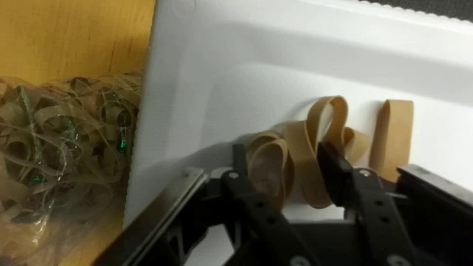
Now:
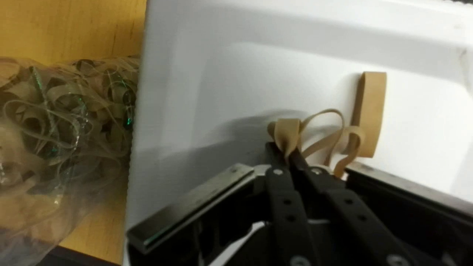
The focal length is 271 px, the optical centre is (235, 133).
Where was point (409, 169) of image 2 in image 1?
hidden
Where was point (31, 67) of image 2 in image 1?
[19, 87]
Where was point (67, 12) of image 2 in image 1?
[64, 29]
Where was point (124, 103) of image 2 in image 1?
[118, 124]
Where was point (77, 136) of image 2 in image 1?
[64, 163]
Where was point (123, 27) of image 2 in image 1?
[121, 44]
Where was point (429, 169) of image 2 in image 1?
hidden
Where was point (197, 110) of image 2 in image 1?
[195, 135]
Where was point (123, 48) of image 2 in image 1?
[121, 66]
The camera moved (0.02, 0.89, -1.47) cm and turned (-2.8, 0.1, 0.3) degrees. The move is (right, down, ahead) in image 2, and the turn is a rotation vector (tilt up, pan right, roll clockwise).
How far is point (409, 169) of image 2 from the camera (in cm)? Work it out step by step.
Match in image 1: hidden, so can't triangulate
Depth ≈ 19.3 cm
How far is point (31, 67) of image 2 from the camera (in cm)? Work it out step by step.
Match in image 1: (19, 87)
Lens distortion: small
With the camera's turn undone = (19, 87) rotated by (2.8, -0.1, -0.3) degrees = (16, 74)
Shift in x = 16 − 31 = -15 px
Pixels from centre = 16 − 235 = -219 px
Depth = (focal length × move right − pixels from centre × move ahead) / shift = (271 × 0.02 − (-219) × (-1.47)) / (-15) = (5.42 − 321.93) / (-15) = -316.51 / (-15) = 21.1 cm
